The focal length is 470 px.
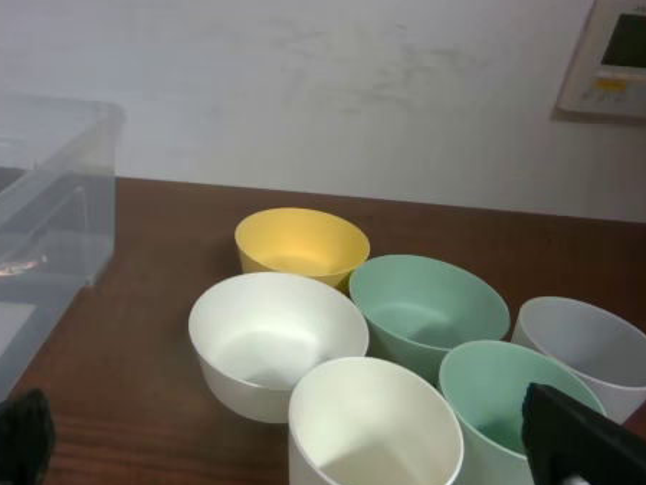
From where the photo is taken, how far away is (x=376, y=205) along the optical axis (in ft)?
2.016

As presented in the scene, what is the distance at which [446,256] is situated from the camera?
51.6 centimetres

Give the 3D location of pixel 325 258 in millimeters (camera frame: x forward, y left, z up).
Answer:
(467, -2, -16)

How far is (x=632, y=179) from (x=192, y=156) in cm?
56.9

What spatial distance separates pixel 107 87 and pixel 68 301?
30.3 centimetres

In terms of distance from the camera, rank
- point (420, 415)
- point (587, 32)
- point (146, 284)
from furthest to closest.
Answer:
point (587, 32) > point (146, 284) > point (420, 415)

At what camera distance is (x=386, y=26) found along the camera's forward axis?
528mm

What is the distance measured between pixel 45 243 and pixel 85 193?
6.0cm

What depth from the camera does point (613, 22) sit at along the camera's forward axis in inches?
21.04

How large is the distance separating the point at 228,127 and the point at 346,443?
17.05 inches

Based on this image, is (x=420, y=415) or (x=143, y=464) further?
(x=143, y=464)

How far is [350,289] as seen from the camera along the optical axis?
373 mm

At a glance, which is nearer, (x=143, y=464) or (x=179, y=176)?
(x=143, y=464)

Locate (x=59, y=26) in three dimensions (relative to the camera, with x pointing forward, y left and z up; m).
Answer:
(0.505, 0.302, 0.248)

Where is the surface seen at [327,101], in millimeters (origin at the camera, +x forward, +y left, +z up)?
(566, -4, 170)

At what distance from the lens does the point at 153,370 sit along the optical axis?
1.038ft

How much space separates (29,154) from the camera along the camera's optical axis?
1.181ft

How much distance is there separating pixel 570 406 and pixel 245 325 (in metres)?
0.289

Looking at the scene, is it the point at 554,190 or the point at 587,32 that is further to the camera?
the point at 554,190

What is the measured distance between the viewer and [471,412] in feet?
0.886

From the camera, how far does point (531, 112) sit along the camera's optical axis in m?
0.588

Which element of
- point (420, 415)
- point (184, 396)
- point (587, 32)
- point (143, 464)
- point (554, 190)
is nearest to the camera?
point (420, 415)

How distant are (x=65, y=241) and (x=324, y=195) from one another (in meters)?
0.351
